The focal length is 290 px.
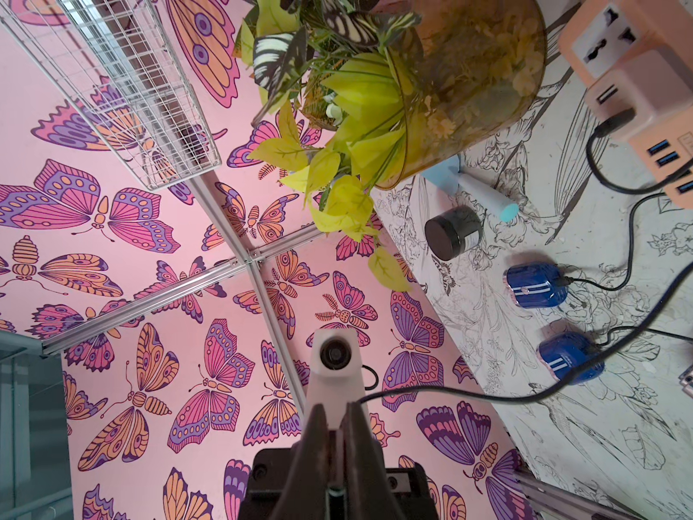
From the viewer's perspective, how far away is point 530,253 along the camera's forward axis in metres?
0.400

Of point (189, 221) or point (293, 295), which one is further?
point (293, 295)

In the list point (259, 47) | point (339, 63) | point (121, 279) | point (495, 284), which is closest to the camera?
point (259, 47)

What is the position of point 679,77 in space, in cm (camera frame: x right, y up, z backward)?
(20.1, 10.3, -18.3)

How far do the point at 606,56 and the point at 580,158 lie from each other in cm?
9.6

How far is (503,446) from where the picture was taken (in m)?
0.722

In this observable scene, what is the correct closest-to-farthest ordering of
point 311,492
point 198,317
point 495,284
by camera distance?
point 311,492
point 495,284
point 198,317

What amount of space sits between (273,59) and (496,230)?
36.7 cm

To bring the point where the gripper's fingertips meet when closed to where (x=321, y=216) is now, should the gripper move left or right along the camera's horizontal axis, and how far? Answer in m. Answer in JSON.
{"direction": "left", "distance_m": 0.022}

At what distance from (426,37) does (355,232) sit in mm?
174

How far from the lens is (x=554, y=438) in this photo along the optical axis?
0.513m

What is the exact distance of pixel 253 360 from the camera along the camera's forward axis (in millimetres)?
775

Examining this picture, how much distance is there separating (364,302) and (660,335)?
0.606 metres

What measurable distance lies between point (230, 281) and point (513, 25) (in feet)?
2.653

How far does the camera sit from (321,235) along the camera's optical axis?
35.95 inches

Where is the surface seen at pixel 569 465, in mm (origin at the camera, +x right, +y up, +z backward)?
(368, -318, -506)

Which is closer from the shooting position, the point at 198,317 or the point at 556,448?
the point at 556,448

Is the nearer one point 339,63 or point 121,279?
point 339,63

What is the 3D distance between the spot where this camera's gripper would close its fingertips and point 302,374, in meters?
0.720

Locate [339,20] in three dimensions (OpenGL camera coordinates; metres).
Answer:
(-0.004, 0.121, -0.156)

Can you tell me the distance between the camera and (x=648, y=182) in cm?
25.6

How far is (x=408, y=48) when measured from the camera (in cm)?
25.3

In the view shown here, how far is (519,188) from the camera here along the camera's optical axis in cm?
37.5

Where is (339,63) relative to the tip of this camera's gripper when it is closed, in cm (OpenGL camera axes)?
(-0.4, 21.6, -16.8)

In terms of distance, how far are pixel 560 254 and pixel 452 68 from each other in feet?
0.796

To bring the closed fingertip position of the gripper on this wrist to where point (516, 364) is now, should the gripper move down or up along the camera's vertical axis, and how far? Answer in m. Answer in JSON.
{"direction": "down", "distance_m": 0.120}

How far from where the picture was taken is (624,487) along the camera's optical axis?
0.415 meters
